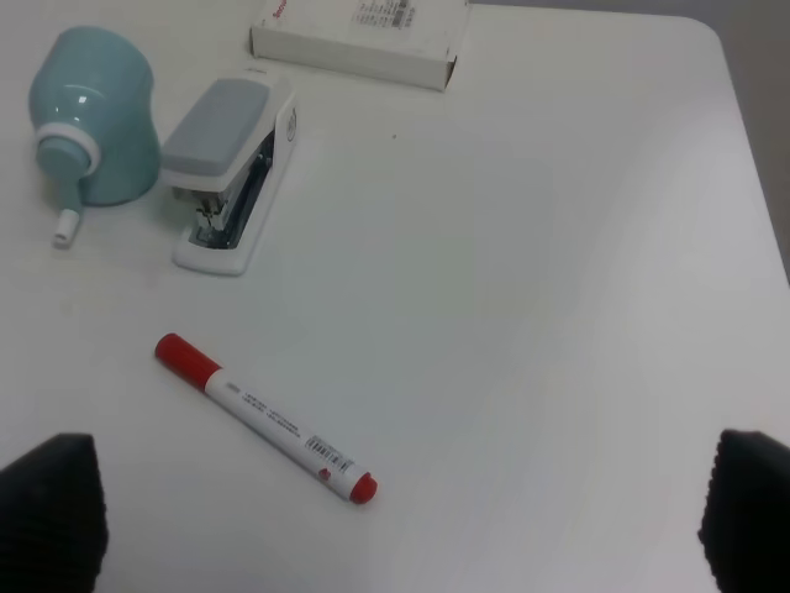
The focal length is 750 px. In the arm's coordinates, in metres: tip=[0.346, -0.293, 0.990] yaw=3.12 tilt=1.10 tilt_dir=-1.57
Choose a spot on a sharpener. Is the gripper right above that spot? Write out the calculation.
Sharpener: pixel (93, 111)
Spot straight below the gripper: below the image
Error right in the image: about -0.172 m
Error up in the image: about 0.306 m
Image right, in the arm's axes = (cos(yaw), sin(yaw)) = (cos(3.12), sin(3.12)) = (-1.000, 0.022)
Image up, in the arm's axes = (-sin(yaw), cos(yaw)) = (-0.022, -1.000)
Move = error right * image right + error up * image up = -0.172 * (-1.000, 0.022) + 0.306 * (-0.022, -1.000) = (0.165, -0.310) m
New position = tip + move = (0.346, -0.293) + (0.165, -0.310) = (0.511, -0.603) m
Length of the move = sqrt(0.165^2 + (-0.310)^2) = 0.351 m
Lined up (within 0.02 m)? 0.351 >= 0.02, so no
